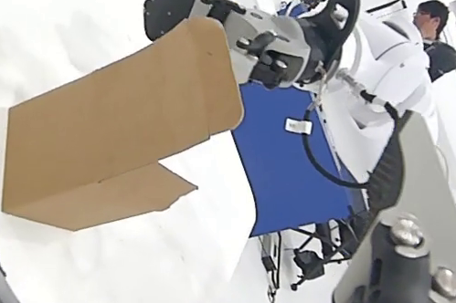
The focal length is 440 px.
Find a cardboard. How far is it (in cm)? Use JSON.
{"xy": [88, 145], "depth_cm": 28.1}
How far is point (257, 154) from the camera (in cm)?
137.3
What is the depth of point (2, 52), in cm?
34.4
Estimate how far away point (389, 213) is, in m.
0.089
